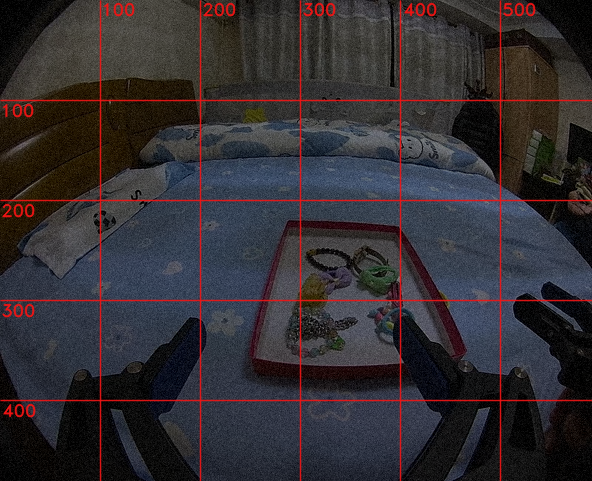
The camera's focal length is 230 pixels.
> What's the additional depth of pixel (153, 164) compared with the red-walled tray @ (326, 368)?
734 millimeters.
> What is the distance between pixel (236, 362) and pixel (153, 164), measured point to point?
1119 millimeters.
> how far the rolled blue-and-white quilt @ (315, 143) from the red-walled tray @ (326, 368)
977 millimeters.
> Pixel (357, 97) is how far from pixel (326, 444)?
1773 millimeters.
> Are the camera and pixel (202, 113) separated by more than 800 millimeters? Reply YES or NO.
YES.
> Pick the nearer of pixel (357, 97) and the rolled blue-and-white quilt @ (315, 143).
The rolled blue-and-white quilt @ (315, 143).
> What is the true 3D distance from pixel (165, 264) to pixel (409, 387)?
382 millimeters.
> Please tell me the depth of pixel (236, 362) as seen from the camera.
201 millimeters.
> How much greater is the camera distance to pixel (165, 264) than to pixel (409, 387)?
166 millimeters.
